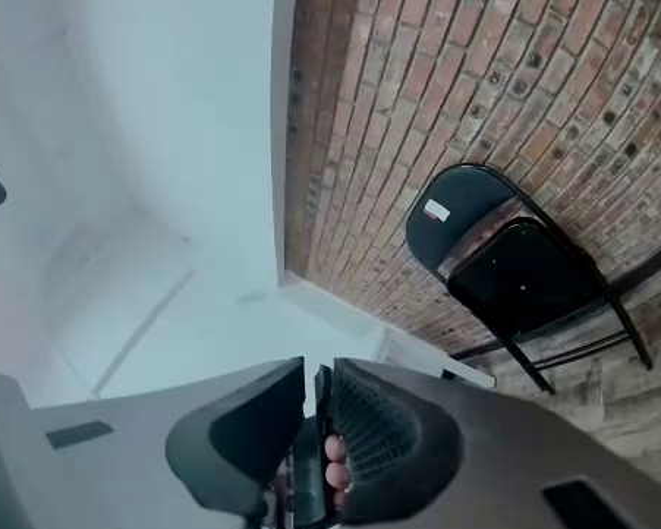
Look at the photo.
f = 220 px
nearer of the surface at 449,348 and the surface at 260,200: The surface at 260,200.
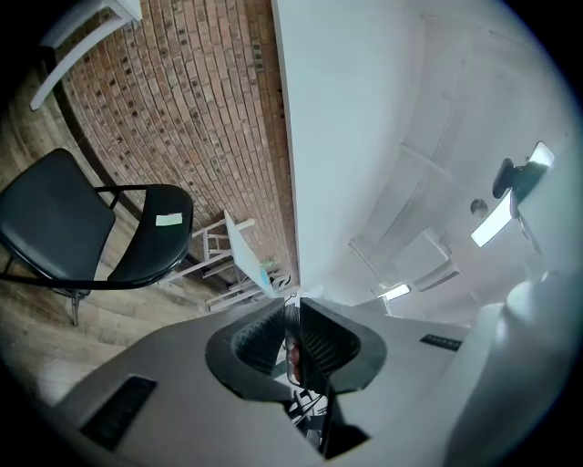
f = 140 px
nearer of the surface at 318,119 and the surface at 219,292: The surface at 318,119.
